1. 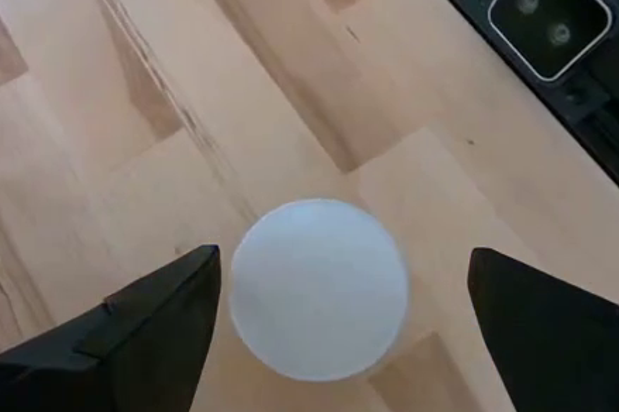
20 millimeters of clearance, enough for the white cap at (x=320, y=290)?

no

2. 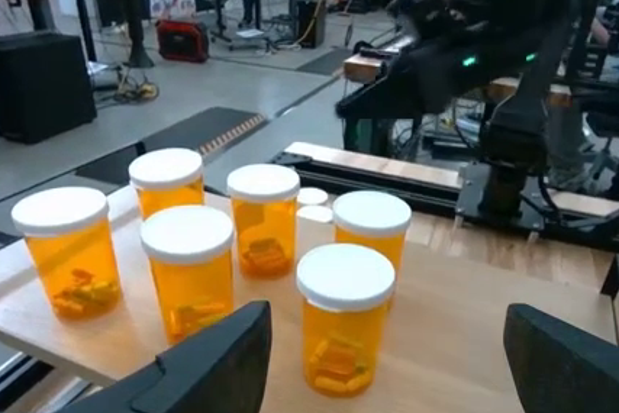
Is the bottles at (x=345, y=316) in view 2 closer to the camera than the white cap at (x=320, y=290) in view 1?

no

